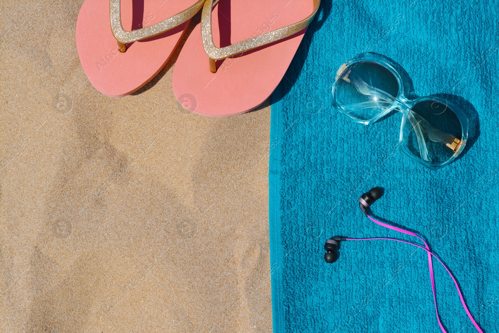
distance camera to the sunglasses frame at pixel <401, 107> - 38.6 centimeters.
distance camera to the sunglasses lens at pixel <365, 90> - 38.7 centimeters.
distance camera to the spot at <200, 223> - 40.2 centimeters.
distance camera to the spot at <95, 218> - 40.3 centimeters.
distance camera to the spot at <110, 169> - 40.5 centimeters.
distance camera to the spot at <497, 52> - 39.5 centimeters.
